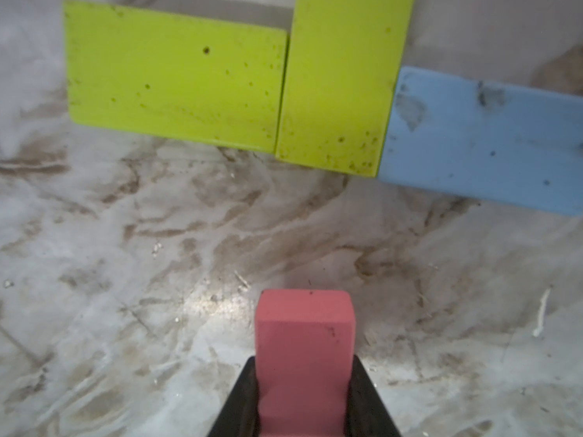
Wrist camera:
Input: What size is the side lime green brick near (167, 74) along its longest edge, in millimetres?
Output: ~59mm
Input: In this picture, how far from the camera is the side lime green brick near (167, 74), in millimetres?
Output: ~71mm
